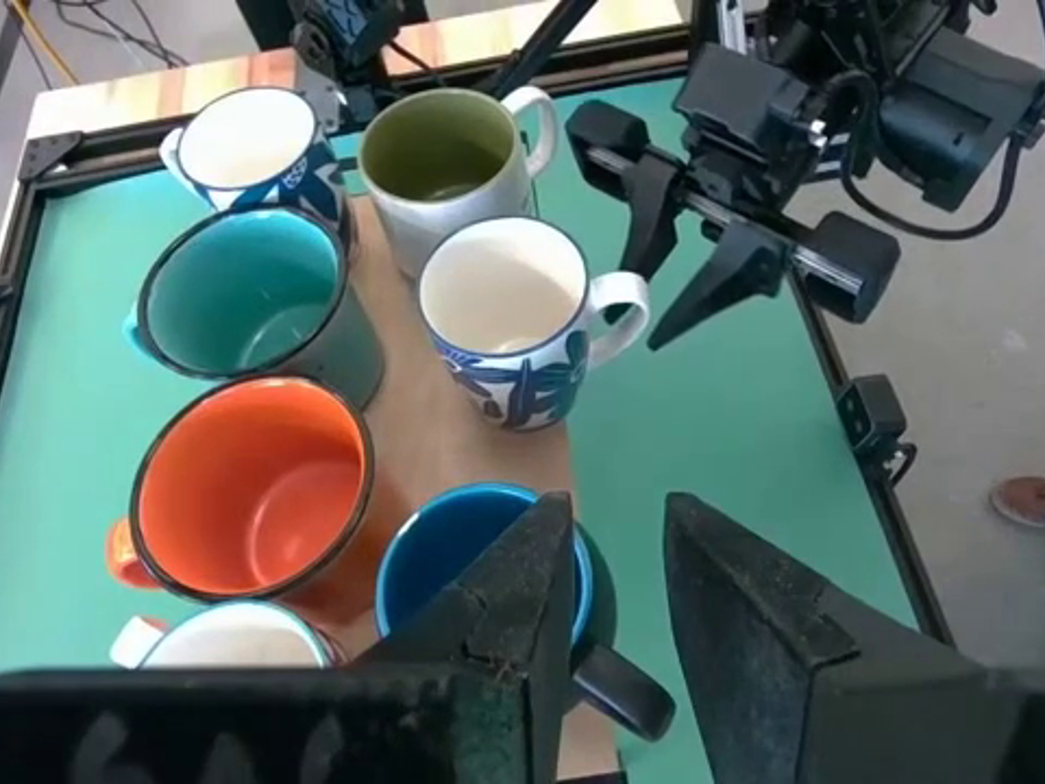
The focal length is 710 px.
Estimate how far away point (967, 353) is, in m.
1.493
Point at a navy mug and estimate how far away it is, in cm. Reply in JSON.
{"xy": [458, 523], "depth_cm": 31.0}
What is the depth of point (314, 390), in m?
0.337
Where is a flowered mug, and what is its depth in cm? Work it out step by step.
Position in the image: (512, 301)
Edge pixels: (447, 237), (586, 369)
Apparent span = sqrt((586 - 447)^2 + (369 - 237)^2) = 192 px
Actual span: about 9.5 cm
Distance from the camera = focal length * actual span / apparent span = 710 * 9.5 / 192 = 35.1 cm
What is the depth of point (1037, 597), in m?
1.268
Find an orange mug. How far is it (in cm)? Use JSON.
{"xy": [266, 515], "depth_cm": 39.6}
